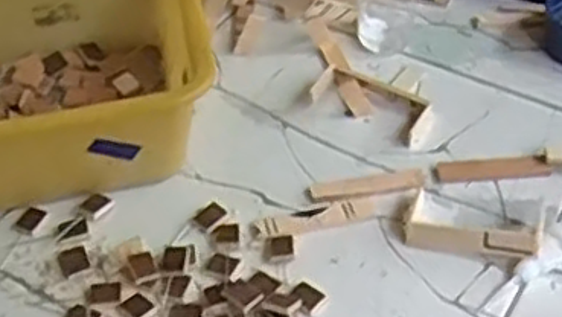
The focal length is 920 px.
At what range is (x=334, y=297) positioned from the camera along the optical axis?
0.700m

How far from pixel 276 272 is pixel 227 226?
0.062m

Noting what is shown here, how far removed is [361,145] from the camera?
0.808 metres

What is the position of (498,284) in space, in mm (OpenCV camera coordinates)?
(167, 96, 703)

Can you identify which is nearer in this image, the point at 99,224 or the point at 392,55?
the point at 99,224

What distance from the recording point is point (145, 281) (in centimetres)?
71.1

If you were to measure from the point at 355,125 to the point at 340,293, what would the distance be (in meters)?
0.180

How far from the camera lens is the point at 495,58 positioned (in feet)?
2.907

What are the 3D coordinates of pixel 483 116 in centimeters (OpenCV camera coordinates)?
(18.6, -3.8, 83.2)

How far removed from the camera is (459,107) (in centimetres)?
83.9

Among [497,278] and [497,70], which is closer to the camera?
[497,278]

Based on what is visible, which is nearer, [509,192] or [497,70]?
[509,192]

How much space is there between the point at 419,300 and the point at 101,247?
252 mm

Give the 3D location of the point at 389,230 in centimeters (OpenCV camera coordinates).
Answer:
(8.8, 5.8, 74.3)

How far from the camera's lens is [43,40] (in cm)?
90.4

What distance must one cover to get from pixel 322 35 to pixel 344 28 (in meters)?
0.025

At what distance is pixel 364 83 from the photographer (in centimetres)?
84.1

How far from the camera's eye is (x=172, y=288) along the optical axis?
708 mm

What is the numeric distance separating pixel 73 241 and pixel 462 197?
0.317 meters

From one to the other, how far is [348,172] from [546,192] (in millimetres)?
167

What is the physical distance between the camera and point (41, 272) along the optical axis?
73.1 centimetres
